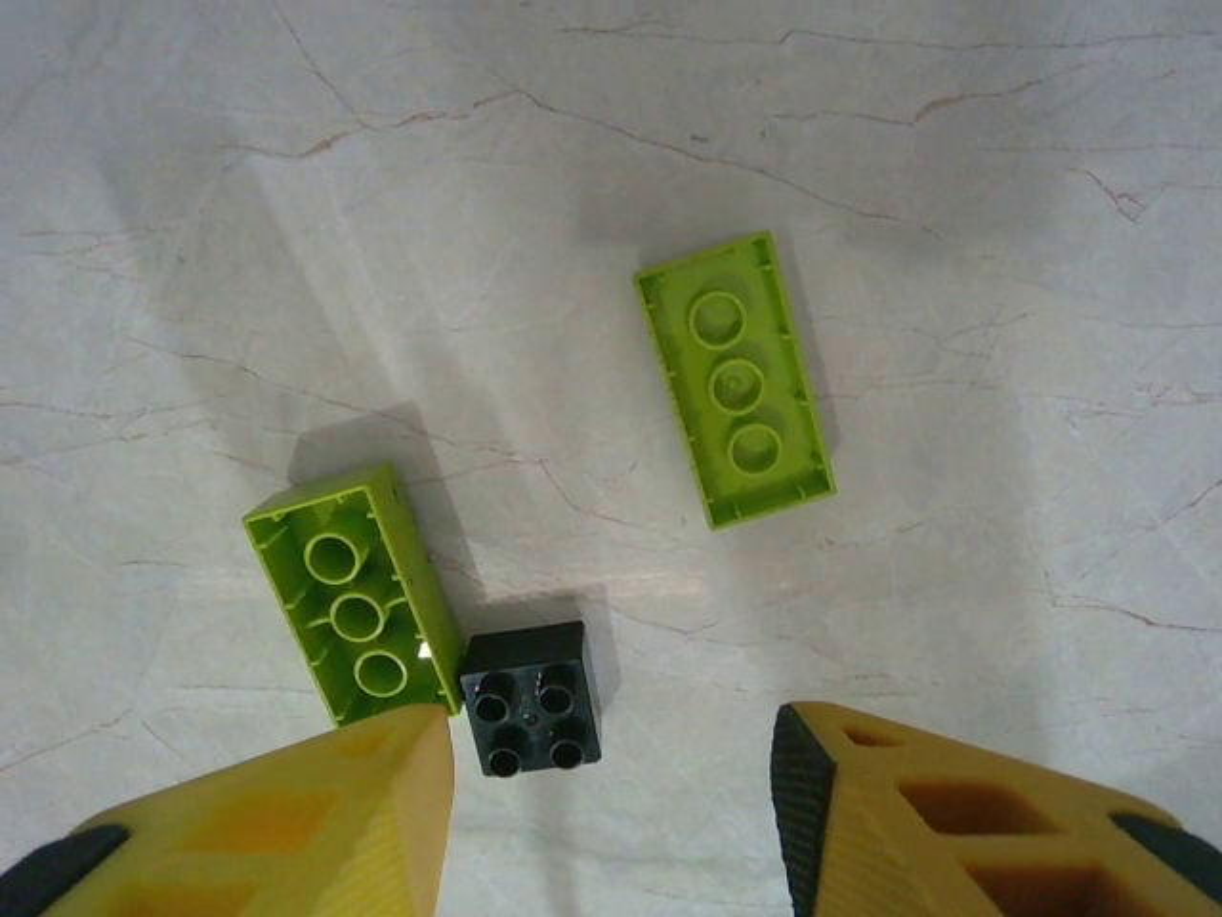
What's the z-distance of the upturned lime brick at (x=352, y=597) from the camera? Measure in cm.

17.8cm

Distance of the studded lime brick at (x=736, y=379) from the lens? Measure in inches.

7.0in

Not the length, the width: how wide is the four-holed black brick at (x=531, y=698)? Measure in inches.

1.3in

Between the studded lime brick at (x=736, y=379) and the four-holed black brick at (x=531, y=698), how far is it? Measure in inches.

3.7in

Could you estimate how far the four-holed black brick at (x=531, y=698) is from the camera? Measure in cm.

19.0cm

